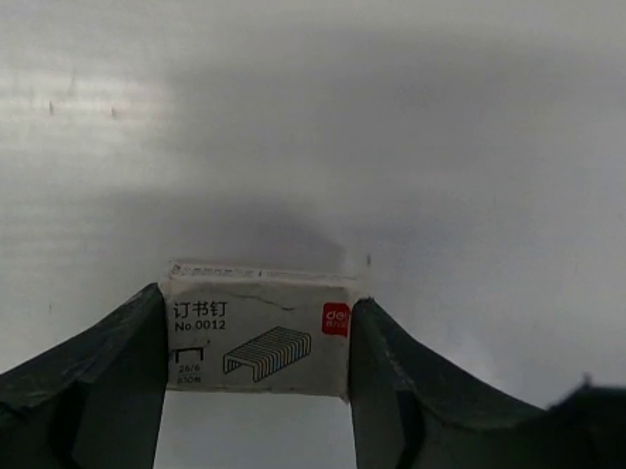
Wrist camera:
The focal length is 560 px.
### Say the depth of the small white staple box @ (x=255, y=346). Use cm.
That's 13.5 cm.

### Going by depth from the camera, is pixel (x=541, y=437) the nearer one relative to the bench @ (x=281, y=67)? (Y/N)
Y.

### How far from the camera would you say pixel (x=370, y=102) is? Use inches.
It's 5.9 in away.

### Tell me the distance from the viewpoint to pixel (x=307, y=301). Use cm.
Depth: 13.6 cm.

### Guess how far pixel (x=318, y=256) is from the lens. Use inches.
Its depth is about 6.1 in.

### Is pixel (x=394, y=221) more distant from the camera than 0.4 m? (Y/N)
N.

